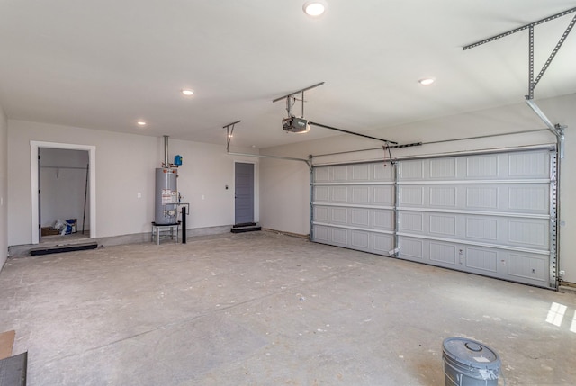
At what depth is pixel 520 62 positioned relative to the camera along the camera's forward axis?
292cm

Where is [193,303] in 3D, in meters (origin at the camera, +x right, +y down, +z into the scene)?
(-1.11, 1.30, 3.34)

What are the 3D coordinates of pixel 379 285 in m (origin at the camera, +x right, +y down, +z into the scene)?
(1.29, 1.31, 4.01)

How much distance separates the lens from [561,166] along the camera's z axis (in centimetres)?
392

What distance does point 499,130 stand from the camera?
4406 mm

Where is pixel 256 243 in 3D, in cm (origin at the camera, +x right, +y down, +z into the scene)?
(-79, 124, 703)

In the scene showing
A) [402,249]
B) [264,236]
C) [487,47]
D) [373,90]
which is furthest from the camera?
[264,236]

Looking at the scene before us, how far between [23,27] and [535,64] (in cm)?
473

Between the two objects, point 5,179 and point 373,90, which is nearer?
point 373,90

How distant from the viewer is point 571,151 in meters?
3.84

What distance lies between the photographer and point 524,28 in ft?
7.55

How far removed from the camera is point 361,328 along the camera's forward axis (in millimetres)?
2770

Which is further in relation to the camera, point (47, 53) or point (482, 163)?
point (482, 163)

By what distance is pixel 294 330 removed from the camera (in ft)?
8.94

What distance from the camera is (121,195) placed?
673cm

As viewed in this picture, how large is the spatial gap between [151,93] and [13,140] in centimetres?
378

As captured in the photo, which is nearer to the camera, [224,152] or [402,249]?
[402,249]

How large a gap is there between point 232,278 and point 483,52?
406 centimetres

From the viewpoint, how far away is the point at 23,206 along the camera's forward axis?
556 cm

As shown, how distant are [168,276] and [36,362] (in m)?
2.16

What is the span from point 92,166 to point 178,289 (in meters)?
4.24

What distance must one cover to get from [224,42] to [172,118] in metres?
3.10

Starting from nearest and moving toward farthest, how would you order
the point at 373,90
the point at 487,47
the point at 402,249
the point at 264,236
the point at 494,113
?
the point at 487,47 < the point at 373,90 < the point at 494,113 < the point at 402,249 < the point at 264,236
